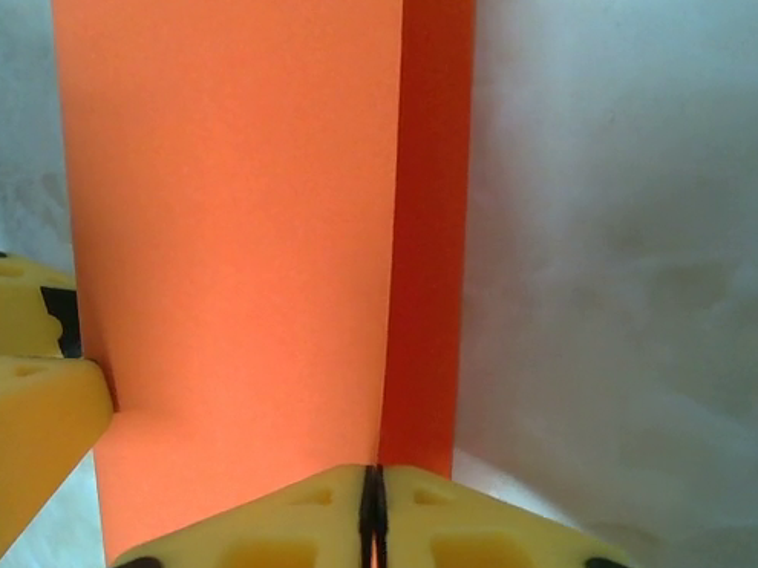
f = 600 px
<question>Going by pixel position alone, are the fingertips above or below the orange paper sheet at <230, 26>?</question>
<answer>below</answer>
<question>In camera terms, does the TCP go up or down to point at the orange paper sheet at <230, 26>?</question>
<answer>up</answer>
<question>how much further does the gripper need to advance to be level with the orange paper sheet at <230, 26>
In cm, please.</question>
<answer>3</answer>
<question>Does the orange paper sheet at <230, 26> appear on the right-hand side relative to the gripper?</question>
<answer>no</answer>
